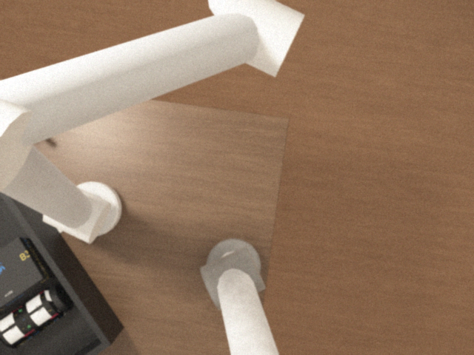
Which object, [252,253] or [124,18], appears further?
[124,18]

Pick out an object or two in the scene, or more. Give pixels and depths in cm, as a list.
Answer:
- jar (35, 316): 107.1 cm

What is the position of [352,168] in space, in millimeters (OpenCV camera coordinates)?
(412, -30, 2086)

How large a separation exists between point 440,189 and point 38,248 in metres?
1.516

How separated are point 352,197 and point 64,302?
49.33 inches

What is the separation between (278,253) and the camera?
2087 millimetres

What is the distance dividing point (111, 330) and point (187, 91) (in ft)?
3.880

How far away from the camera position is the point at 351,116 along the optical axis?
2.086m

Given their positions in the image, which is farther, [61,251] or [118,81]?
[61,251]

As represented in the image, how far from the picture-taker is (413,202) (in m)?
2.086

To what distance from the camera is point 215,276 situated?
951 millimetres

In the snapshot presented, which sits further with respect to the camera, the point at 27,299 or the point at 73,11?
the point at 73,11

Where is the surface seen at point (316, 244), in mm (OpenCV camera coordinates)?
(285, 240, 2087)

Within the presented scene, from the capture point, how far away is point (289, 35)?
2.124 ft

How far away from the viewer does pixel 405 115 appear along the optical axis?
2.086 m

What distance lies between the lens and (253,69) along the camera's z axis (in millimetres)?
2086

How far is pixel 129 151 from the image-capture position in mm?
1138

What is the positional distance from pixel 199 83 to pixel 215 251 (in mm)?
1095
